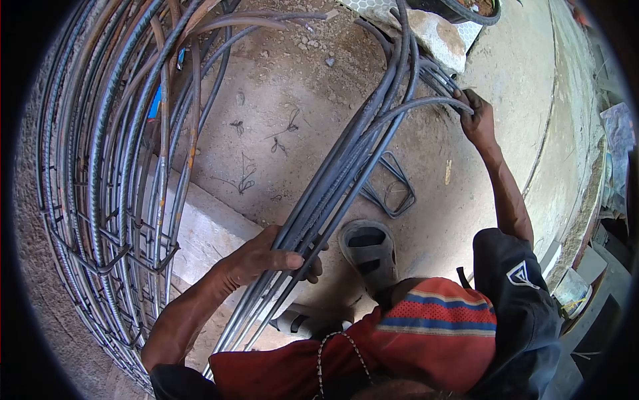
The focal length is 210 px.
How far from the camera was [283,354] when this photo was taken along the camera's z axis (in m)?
0.233

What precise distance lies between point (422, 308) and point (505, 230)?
0.270m

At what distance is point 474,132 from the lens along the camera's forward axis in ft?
0.855

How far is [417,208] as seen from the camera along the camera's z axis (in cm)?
45.0

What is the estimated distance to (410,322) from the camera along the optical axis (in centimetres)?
12.0

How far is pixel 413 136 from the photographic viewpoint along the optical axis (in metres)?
0.393

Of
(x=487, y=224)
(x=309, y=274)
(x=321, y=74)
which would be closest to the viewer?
(x=309, y=274)

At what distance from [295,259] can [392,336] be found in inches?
4.33

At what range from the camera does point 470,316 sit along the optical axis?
108mm

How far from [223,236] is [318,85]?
0.325 m

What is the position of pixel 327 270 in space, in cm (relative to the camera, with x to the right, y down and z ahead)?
(0.0, 17.7, 48.4)

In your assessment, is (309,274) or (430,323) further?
(309,274)

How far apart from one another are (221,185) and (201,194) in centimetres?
4.8

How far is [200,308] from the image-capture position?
0.603 feet

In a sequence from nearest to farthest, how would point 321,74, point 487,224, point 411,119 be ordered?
point 321,74
point 411,119
point 487,224

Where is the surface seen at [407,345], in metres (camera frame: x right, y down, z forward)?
(0.058, 0.107, 0.113)

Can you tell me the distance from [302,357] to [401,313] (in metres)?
0.213

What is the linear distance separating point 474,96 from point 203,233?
53.5cm

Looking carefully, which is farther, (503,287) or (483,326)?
(503,287)

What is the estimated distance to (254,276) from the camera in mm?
195

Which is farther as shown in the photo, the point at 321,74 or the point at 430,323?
the point at 321,74

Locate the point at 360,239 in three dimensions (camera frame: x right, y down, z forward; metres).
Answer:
(0.074, 0.091, 0.442)

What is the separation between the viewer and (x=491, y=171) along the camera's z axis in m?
0.271
